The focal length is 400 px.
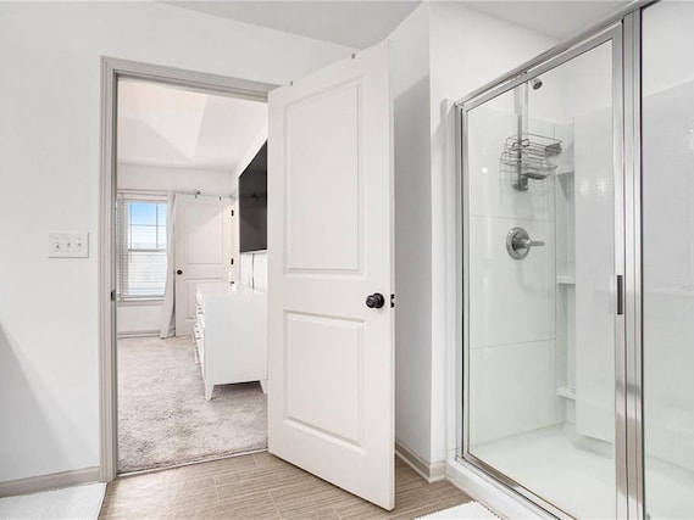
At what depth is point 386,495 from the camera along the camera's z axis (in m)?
1.71

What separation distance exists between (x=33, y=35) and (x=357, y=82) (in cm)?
150

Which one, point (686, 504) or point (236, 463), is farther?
point (236, 463)

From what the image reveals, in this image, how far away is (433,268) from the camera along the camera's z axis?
6.68 feet

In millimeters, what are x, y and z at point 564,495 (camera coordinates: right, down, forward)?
(868, 942, 1619)

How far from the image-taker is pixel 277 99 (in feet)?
7.08

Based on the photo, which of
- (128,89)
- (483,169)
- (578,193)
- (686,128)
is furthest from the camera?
(128,89)

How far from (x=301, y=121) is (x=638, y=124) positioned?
1411mm

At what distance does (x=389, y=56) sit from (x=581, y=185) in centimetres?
98

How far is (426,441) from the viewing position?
6.66ft

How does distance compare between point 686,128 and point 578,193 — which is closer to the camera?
point 686,128

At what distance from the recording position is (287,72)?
229cm

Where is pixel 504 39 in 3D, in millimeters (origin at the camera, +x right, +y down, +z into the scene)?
(884, -1241, 2270)

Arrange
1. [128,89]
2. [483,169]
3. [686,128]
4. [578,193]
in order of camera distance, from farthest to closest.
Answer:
[128,89], [483,169], [578,193], [686,128]

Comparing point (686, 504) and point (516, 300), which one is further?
point (516, 300)

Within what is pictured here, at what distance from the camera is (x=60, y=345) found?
6.08 feet

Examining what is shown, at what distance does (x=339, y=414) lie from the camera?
190 centimetres

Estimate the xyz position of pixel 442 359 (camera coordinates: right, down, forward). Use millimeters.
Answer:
(484, 509, 2052)

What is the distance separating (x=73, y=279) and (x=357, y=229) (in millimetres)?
1362

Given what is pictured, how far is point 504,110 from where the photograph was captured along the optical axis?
1.93m

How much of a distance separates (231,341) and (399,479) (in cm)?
170

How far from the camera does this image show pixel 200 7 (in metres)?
2.07

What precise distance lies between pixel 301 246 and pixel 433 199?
0.71 metres
